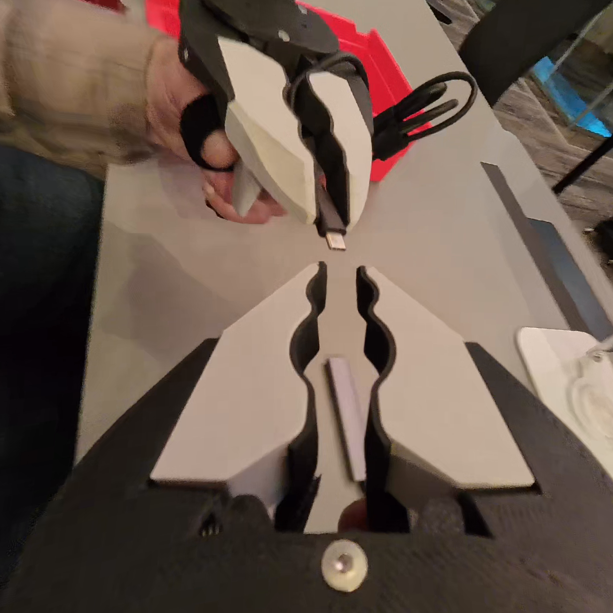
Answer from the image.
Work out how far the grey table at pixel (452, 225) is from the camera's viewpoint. Approximately 53 centimetres.
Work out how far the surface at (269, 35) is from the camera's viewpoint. Approximately 18 centimetres.
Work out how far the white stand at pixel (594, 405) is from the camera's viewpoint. Approximately 43 centimetres.
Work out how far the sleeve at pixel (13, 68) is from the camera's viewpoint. Approximately 24 centimetres.
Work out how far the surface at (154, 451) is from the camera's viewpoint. Approximately 7 centimetres.
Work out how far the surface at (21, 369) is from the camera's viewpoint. Approximately 33 centimetres.
